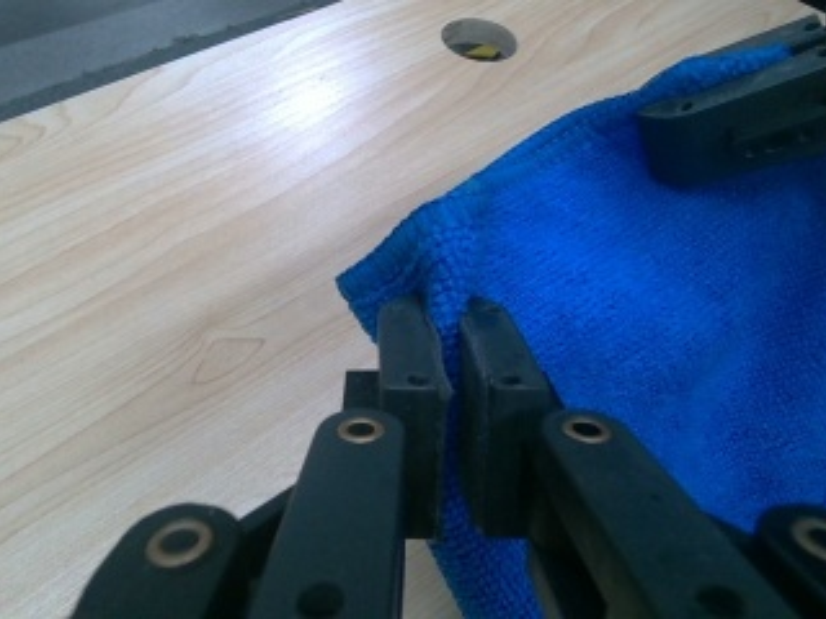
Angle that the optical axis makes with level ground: 55°
